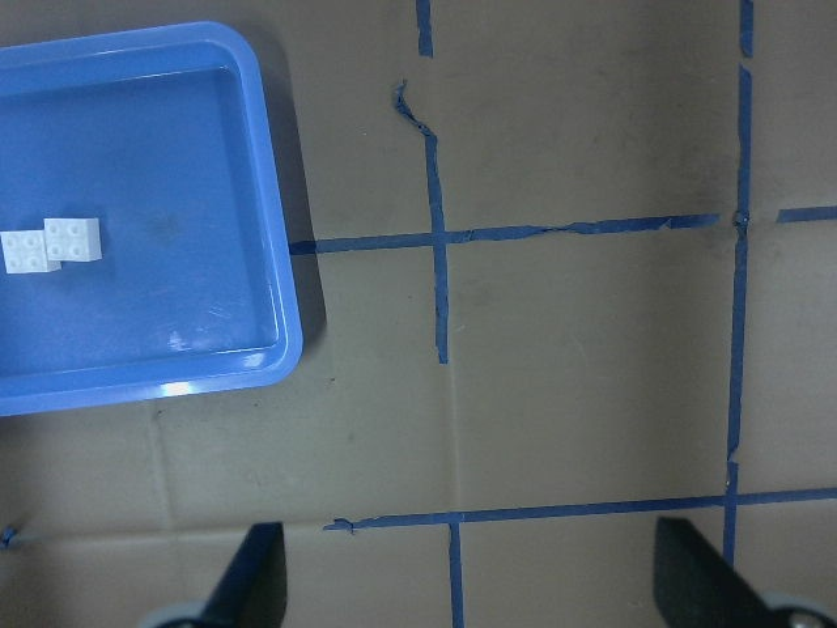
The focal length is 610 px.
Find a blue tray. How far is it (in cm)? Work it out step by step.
Pixel: (135, 130)
Edges: (110, 34), (153, 396)
Apparent size = √((153 - 110)² + (396 - 34)²) = 365 px
Real size ≈ 26.2 cm
Distance from the camera = focal length · real size / apparent size = 610 · 26.2 / 365 = 43.8 cm
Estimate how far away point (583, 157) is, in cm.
46.3
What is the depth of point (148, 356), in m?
0.494
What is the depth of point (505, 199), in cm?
46.9
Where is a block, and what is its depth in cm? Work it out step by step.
Pixel: (71, 236)
Edges: (73, 219), (73, 261)
Apparent size = 261 - 219 = 42 px
Real size ≈ 3.1 cm
Distance from the camera = focal length · real size / apparent size = 610 · 3.1 / 42 = 45.0 cm
